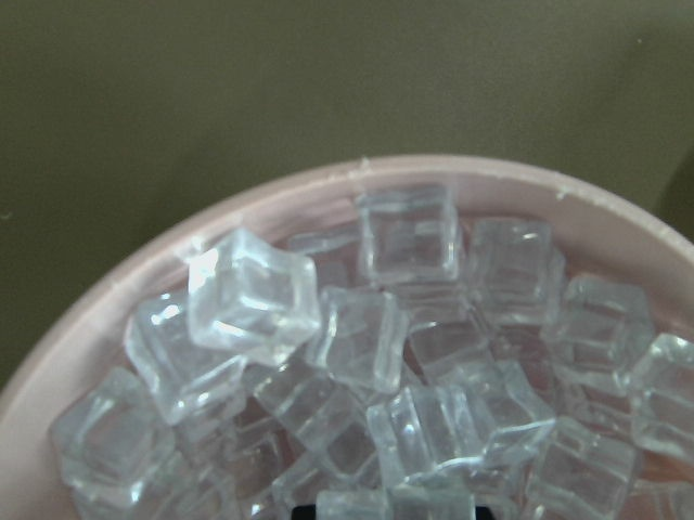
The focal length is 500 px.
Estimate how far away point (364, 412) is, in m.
0.146
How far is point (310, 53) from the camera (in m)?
0.195
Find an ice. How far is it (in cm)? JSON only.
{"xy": [252, 289], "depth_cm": 11.4}
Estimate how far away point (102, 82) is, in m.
0.185
